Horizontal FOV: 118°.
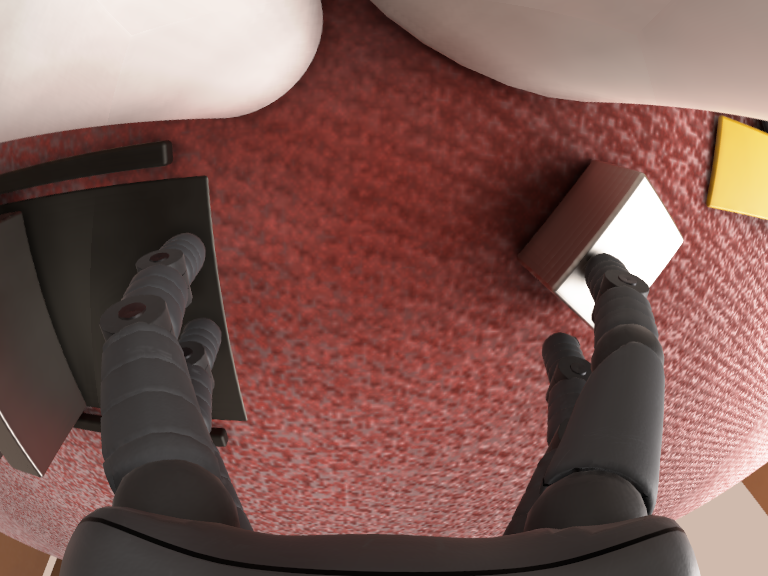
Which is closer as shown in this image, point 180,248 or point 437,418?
point 180,248

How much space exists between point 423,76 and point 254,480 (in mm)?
240

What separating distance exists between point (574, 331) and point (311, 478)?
0.18m

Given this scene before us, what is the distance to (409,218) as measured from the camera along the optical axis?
14.7cm

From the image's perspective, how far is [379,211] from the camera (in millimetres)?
145

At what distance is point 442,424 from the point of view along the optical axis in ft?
0.66

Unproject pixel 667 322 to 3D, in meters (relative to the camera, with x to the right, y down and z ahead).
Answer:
(0.182, 0.022, 0.191)

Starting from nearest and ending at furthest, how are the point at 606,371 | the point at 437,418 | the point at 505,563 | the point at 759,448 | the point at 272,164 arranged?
the point at 505,563 → the point at 606,371 → the point at 272,164 → the point at 437,418 → the point at 759,448

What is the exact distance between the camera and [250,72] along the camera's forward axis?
0.07m

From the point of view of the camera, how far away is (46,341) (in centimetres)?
13.6

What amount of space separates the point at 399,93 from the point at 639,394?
122 mm

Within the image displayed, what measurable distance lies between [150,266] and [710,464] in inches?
23.77

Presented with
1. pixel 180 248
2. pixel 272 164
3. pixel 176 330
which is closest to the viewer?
pixel 176 330

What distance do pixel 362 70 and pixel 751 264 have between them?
0.975 ft

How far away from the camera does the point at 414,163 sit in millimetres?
138

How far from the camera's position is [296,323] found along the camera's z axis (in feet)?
0.53

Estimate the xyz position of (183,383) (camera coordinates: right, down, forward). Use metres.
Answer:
(-0.037, 0.018, 0.060)

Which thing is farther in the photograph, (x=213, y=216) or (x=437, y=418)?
(x=437, y=418)

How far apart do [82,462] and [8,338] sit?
15.0cm

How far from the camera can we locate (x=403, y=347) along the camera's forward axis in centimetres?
17.4

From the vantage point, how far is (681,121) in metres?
0.14

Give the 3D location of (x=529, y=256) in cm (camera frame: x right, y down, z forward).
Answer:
(6.2, -1.3, 15.0)

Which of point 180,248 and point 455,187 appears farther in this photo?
point 455,187
